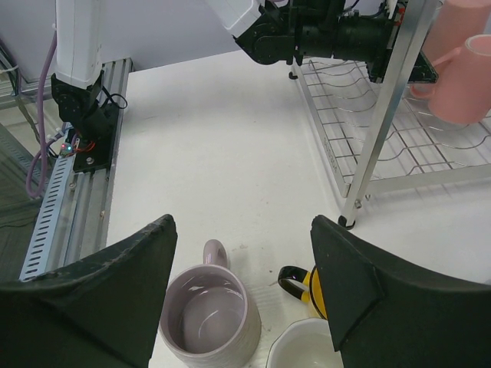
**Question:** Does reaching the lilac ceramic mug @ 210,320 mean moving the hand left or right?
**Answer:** Hmm, left.

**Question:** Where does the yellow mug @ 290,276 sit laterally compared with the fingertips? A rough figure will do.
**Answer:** My estimate is 47 millimetres to the right.

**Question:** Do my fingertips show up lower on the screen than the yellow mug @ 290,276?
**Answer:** No.

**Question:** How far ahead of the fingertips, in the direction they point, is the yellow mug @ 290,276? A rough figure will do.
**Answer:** Approx. 44 millimetres.

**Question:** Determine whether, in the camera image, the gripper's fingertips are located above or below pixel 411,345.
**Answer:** The gripper's fingertips appear above pixel 411,345 in the camera image.

